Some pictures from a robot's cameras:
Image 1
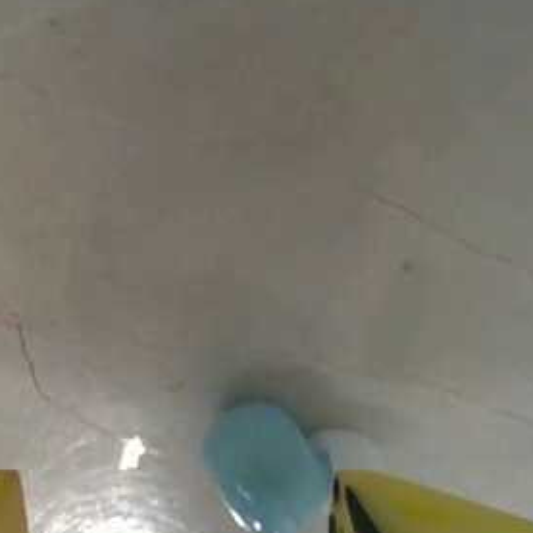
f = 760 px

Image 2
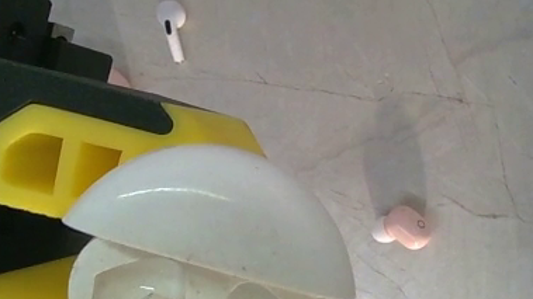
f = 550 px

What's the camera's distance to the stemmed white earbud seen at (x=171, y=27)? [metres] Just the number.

0.287

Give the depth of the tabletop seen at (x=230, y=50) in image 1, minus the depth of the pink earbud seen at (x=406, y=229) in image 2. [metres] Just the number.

-0.179

